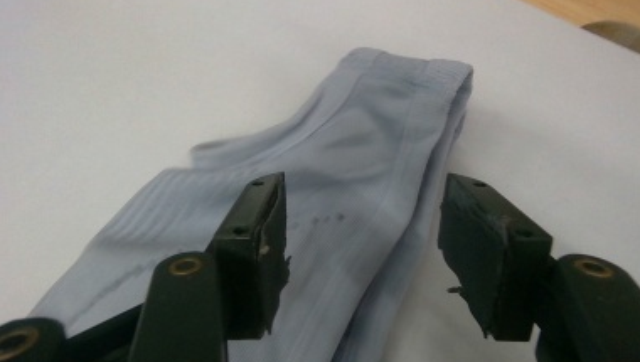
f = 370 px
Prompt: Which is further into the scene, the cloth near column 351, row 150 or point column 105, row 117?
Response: Point column 105, row 117.

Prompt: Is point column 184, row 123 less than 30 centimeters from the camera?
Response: Yes.

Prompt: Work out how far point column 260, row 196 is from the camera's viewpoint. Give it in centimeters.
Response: About 9.0 centimeters.

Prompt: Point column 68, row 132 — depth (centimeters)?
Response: About 20.7 centimeters.

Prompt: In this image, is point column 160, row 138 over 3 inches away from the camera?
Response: Yes.

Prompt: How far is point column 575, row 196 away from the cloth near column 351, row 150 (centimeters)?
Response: About 10.3 centimeters.

